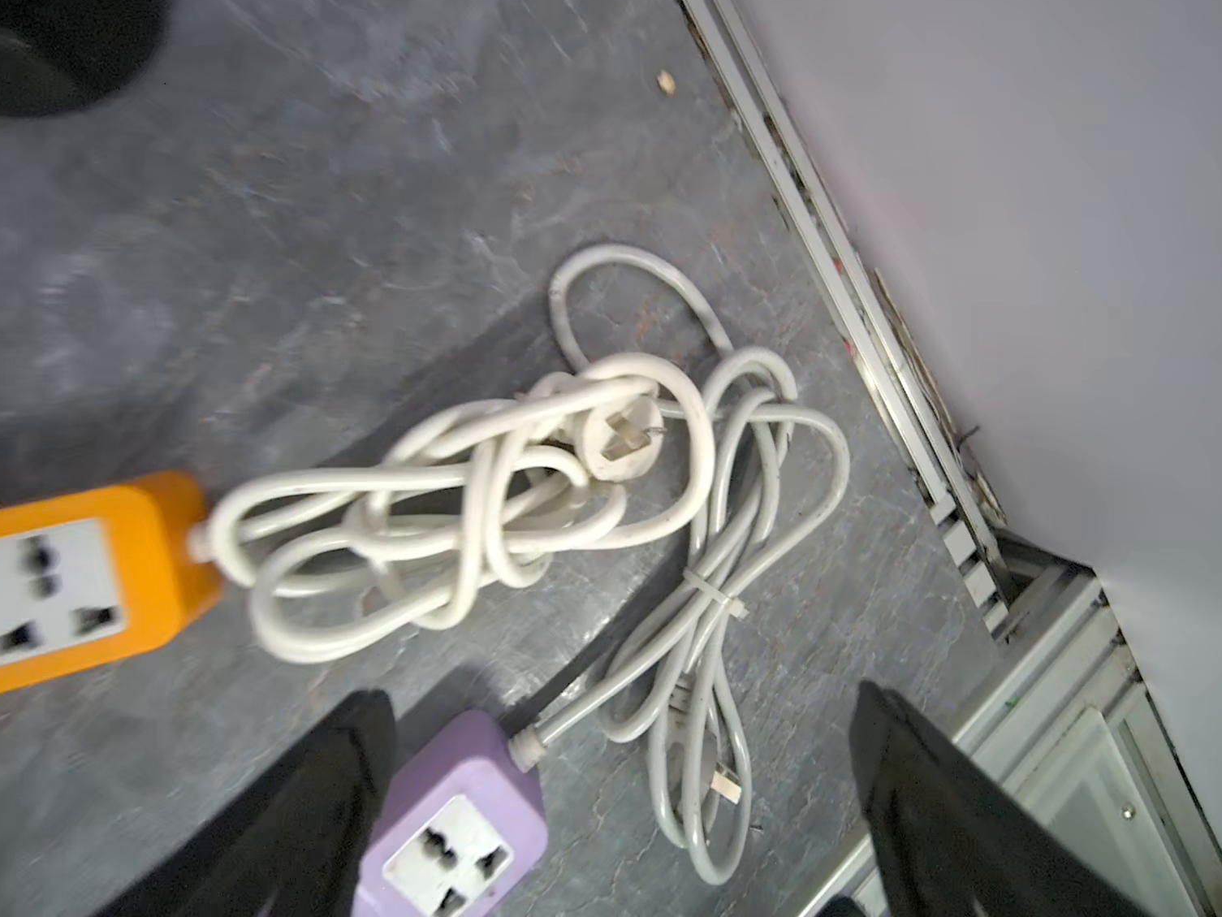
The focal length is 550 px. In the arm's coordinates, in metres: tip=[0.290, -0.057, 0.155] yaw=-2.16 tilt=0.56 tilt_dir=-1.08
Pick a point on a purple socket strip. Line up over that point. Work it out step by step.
Purple socket strip: at (459, 820)
Spot straight below the gripper: (532, 575)
Error right in the picture ≈ -0.025 m
Error up in the picture ≈ -0.082 m
Picture right, in the arm's axes = (cos(yaw), sin(yaw)) = (cos(-2.16), sin(-2.16)) = (-0.556, -0.831)
Picture up, in the arm's axes = (-sin(yaw), cos(yaw)) = (0.831, -0.556)
Move = error right × picture right + error up × picture up = -0.025 × (-0.556, -0.831) + (-0.082) × (0.831, -0.556) = (-0.054, 0.066) m
Target = tip + move = (0.290, -0.057) + (-0.054, 0.066) = (0.236, 0.009) m
Length of the move = √((-0.054)² + 0.066²) = 0.085 m
Already lined up (within 0.02 m)? 0.085 ≥ 0.02, so no
